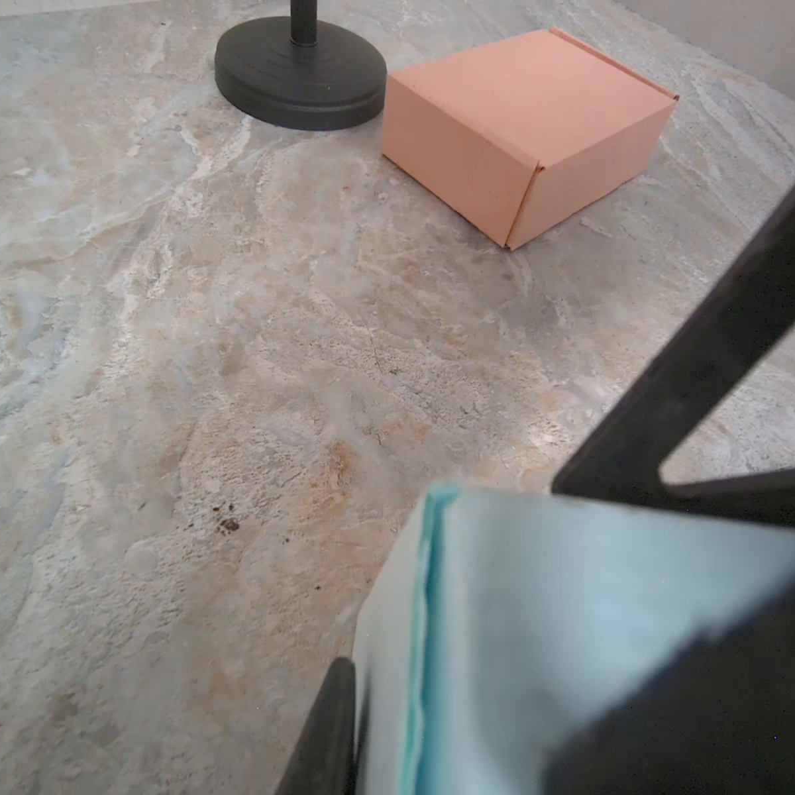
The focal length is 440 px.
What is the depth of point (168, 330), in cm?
18.8
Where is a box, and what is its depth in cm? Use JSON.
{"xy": [523, 122], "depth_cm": 22.8}
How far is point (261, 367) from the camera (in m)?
0.18
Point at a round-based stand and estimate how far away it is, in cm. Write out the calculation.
Position in the image: (298, 84)
Opposite edges: (214, 65), (385, 65)
Size in the image = 385 - 214 = 171 px
Real size ≈ 11.0 cm
Depth = focal length × real size / size in the image = 440 × 11.0 / 171 = 28.3 cm
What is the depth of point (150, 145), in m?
0.25
